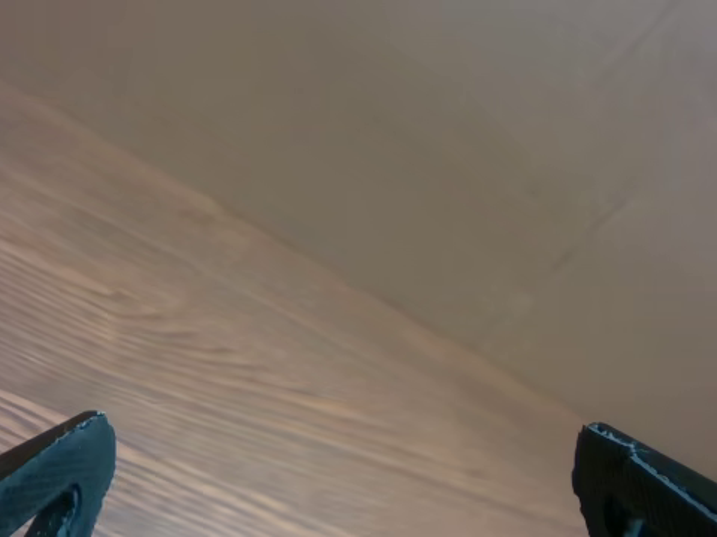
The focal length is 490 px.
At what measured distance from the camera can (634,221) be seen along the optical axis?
60.8cm

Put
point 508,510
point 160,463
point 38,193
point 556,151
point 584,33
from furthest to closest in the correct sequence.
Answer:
point 556,151 > point 584,33 > point 508,510 > point 38,193 > point 160,463

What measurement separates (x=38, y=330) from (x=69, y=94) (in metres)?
0.356

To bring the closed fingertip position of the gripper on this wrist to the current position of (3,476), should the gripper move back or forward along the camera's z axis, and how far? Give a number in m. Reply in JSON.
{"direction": "back", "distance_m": 0.029}

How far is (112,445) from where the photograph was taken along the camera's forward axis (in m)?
0.097

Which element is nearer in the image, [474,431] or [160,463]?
[160,463]

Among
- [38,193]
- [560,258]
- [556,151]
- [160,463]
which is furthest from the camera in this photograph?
[560,258]

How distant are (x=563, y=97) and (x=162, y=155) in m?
0.462

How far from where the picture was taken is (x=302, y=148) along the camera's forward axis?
564mm

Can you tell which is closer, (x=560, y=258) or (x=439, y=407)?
(x=439, y=407)

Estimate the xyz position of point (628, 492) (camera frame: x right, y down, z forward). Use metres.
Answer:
(0.044, 0.036, 0.079)

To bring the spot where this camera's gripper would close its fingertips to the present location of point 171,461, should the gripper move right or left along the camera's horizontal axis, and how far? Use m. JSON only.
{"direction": "left", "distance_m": 0.108}

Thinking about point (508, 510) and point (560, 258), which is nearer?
point (508, 510)

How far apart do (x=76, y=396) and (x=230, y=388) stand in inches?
4.24

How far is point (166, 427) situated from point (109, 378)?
1.91 inches

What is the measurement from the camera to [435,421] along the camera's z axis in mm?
496

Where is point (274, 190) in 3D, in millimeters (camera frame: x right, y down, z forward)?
(-103, -96, 591)

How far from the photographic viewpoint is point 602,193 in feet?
1.934

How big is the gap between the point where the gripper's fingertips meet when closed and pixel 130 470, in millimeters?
224

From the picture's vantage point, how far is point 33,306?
12.25 inches

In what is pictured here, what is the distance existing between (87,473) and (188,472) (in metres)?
0.223

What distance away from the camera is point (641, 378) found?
74.5cm

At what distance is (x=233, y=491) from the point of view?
11.53 inches

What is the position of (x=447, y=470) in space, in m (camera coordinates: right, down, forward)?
(0.081, 0.184, 0.441)

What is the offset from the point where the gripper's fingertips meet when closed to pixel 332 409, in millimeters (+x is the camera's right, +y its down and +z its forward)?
(-19, 86, 317)

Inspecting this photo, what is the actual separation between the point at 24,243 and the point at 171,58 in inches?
10.61

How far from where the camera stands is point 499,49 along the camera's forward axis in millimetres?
508
